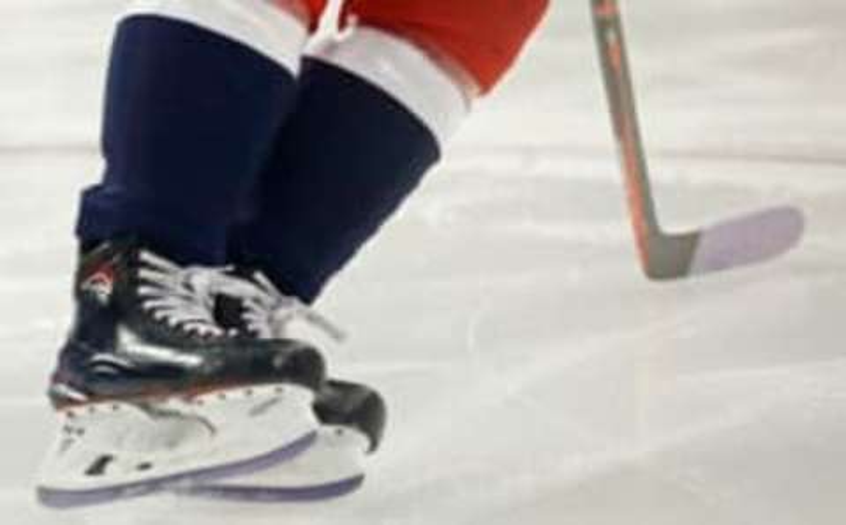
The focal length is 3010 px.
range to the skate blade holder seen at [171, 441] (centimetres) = 304
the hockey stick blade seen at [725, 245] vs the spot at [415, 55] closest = spot at [415, 55]
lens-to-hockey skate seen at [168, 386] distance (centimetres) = 303
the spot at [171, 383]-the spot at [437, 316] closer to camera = spot at [171, 383]
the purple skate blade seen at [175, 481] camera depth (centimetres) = 306
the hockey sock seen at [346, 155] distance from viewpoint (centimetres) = 325
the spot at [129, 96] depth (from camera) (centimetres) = 313
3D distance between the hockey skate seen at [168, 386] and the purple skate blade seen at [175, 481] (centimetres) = 10
